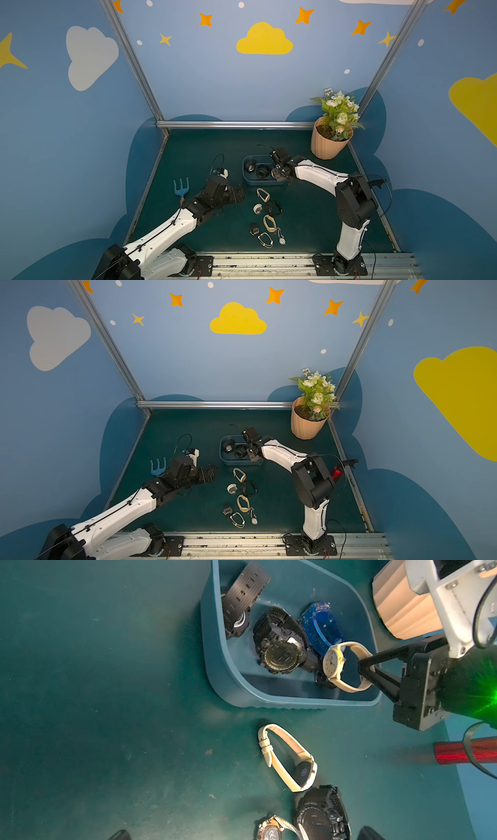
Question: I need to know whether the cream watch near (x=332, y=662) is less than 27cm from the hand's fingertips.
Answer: Yes.

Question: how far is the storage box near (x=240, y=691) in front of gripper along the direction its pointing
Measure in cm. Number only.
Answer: 11.0

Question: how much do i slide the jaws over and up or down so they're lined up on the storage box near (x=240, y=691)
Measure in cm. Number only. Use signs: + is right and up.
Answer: (-0.4, +0.6)

